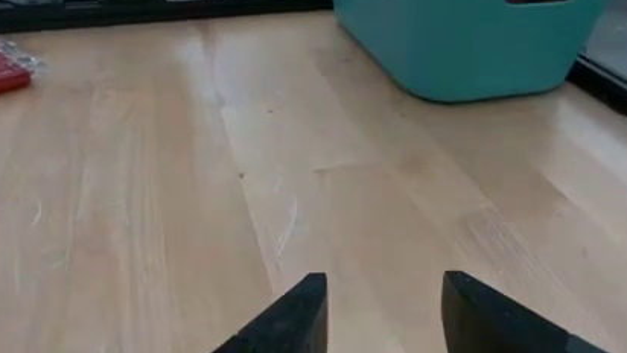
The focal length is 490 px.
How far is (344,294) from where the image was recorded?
23.1 centimetres

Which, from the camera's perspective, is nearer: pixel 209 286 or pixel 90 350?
pixel 90 350

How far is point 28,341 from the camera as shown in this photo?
0.210 meters

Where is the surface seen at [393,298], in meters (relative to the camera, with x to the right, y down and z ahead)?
(0.038, 0.058, 0.230)

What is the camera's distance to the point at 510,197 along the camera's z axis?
0.963 ft

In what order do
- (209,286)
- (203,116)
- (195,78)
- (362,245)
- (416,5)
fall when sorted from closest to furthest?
(209,286), (362,245), (416,5), (203,116), (195,78)

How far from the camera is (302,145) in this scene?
33.8cm

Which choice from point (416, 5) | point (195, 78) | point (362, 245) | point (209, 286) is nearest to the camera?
point (209, 286)

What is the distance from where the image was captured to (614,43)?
9.289 feet

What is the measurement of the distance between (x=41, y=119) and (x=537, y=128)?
36.3cm

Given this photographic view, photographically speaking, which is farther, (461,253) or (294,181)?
(294,181)

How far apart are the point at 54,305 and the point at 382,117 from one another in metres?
0.246

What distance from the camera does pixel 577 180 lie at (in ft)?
1.011

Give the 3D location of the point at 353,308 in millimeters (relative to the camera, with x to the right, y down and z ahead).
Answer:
(19, 61, 225)

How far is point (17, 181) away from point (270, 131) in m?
0.160

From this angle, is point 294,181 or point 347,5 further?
point 347,5

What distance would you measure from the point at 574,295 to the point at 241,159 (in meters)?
0.211

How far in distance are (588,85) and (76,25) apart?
19.22 inches

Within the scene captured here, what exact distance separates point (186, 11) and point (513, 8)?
34.3cm

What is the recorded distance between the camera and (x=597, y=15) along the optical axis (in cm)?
36.6

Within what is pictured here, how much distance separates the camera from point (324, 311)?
88 millimetres

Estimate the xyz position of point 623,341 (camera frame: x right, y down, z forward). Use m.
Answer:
(0.139, 0.074, 0.208)

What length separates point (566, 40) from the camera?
368 millimetres
